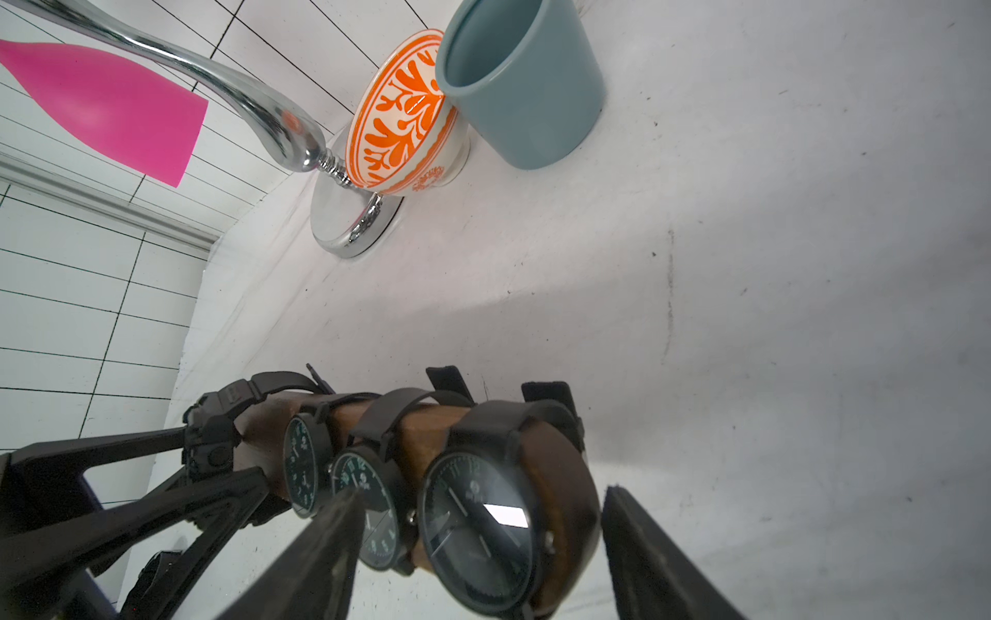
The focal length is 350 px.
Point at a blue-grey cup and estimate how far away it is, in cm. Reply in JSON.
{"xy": [525, 92], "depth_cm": 17.4}
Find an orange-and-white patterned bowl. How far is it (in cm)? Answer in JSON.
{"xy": [402, 119], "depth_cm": 29.7}
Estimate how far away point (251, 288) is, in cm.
51.7
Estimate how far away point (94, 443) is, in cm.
16.8
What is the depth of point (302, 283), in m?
0.412
